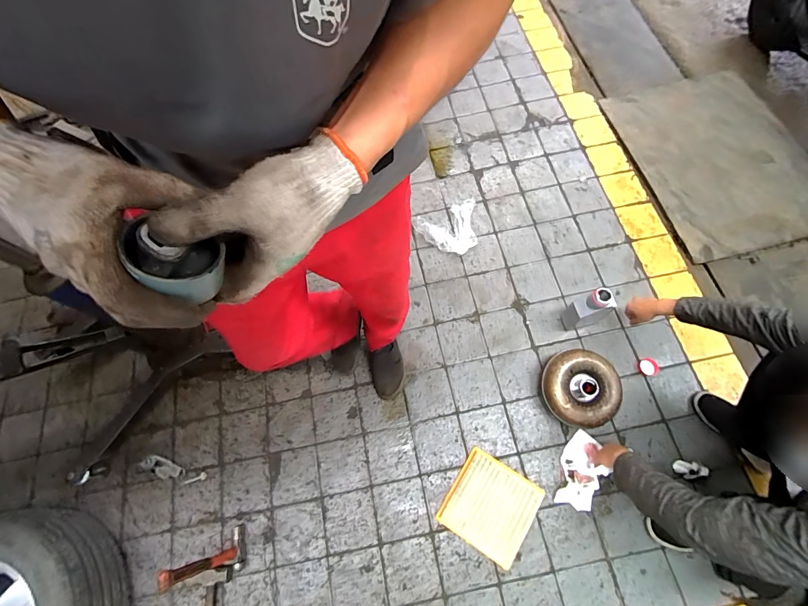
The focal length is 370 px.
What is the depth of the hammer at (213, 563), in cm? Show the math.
Opposite edges: (159, 591), (245, 541)
Physical size across the line of sight ≈ 24.8 cm
Size in pixels = √((245 − 159)² + (591 − 541)²) = 99 px
Depth = focal length × physical size ÷ size in pixels = 370 × 24.8 ÷ 99 = 92.7 cm
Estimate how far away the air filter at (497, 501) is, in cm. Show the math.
Opposite edges: (452, 483), (527, 532)
Physical size across the line of sight ≈ 25.9 cm
Size in pixels = √((527 − 452)² + (532 − 483)²) = 90 px
Depth = focal length × physical size ÷ size in pixels = 370 × 25.9 ÷ 90 = 106.5 cm
